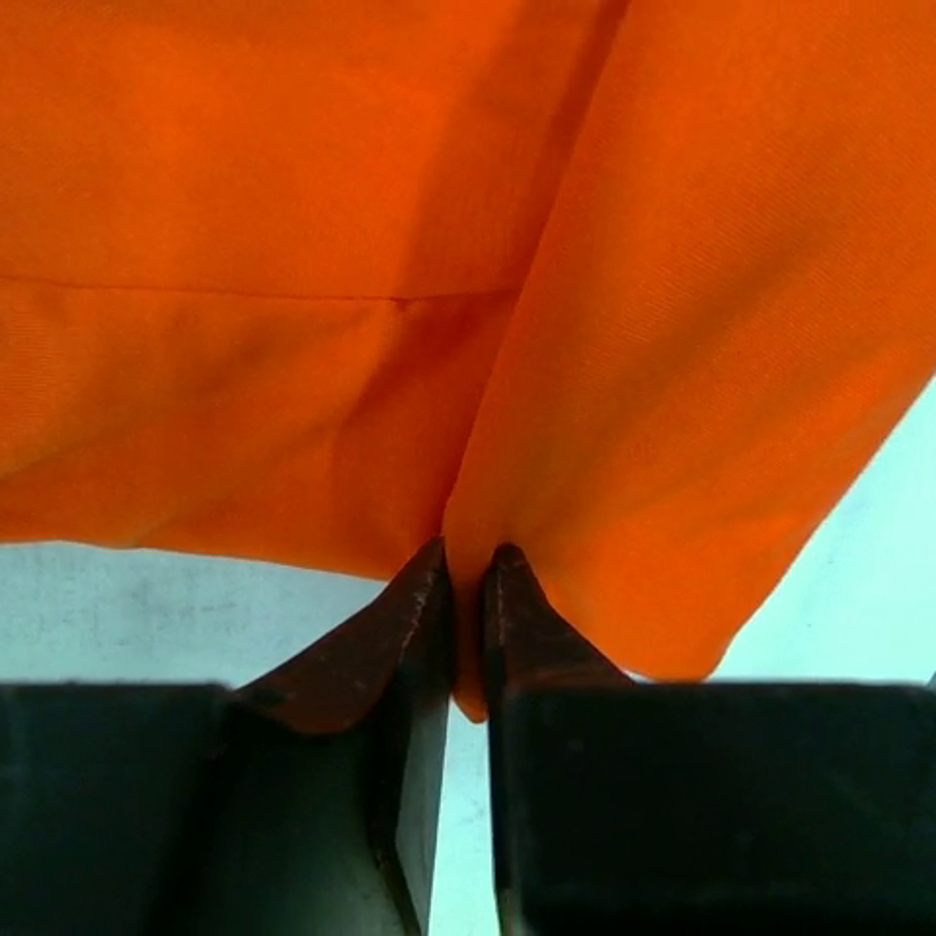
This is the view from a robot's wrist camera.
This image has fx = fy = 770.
the orange cloth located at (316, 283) axial distance ahead of gripper = 3.2 centimetres.
fingertip-to-orange cloth lateral offset = 2.8 centimetres to the left.
